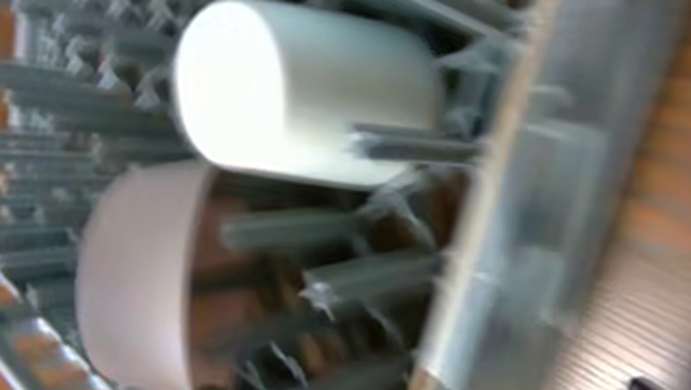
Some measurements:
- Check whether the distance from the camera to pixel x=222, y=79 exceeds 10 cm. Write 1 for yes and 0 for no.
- 1
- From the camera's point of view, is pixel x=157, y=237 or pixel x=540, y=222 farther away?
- pixel x=157, y=237
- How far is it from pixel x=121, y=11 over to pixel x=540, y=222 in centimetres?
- roughly 35.4 cm
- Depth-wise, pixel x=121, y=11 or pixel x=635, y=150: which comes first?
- pixel x=635, y=150
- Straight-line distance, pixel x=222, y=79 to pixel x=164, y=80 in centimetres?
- roughly 20.8 cm
